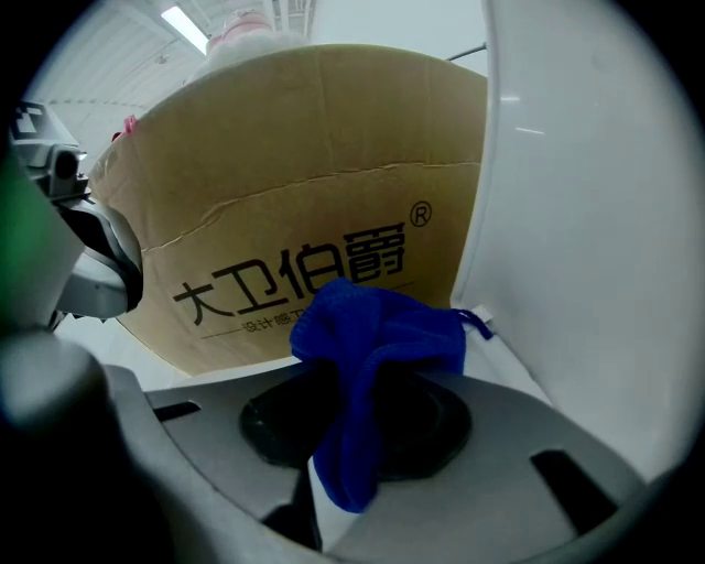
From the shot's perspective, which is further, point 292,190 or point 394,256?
point 394,256

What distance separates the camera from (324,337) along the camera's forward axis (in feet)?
0.325

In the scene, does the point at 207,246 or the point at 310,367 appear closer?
the point at 310,367

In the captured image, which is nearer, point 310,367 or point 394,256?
point 310,367

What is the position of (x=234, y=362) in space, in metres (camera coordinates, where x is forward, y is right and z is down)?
(0.284, -0.255, 0.179)

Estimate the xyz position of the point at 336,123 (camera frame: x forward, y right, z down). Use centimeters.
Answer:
(12.2, -1.7, -14.4)

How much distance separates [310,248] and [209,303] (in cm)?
17.2

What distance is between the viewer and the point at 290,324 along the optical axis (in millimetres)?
258

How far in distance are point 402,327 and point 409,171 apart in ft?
0.564

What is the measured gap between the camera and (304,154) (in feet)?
0.439

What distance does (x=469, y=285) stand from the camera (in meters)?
0.124

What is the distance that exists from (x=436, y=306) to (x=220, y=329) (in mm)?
420

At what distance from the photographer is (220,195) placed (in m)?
0.130

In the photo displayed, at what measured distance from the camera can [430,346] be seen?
0.090m

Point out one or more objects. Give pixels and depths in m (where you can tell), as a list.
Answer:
- white toilet (595, 219)
- blue cloth (373, 353): 0.089 m
- cardboard box (297, 210): 0.166 m

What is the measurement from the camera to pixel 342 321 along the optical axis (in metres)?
0.100

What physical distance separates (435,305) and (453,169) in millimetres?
264

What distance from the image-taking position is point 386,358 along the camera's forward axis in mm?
86
